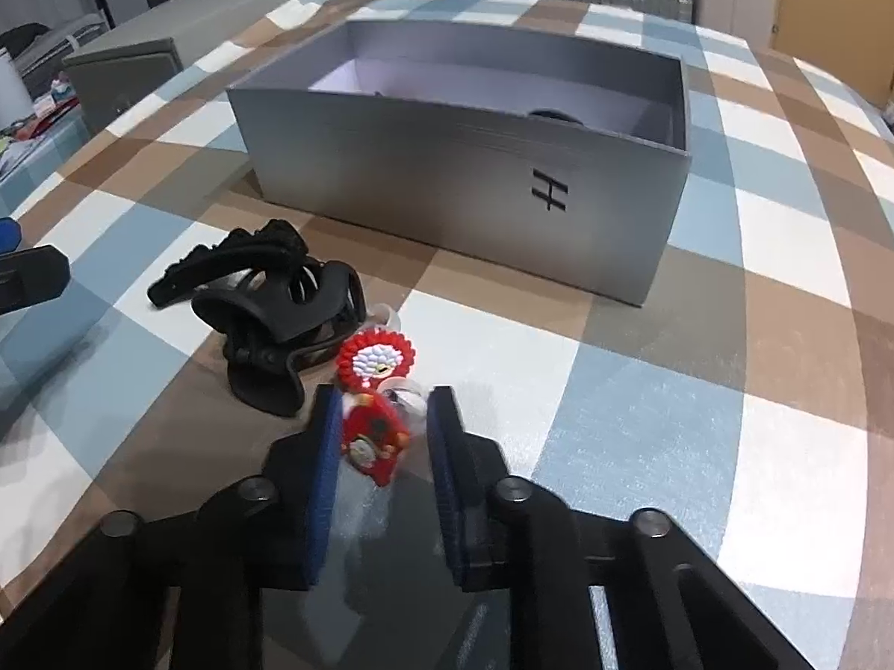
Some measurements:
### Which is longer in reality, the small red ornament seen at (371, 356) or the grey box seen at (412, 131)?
grey box

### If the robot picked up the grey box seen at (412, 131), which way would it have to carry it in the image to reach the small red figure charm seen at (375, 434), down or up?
down

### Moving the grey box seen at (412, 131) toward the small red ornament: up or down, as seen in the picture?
down

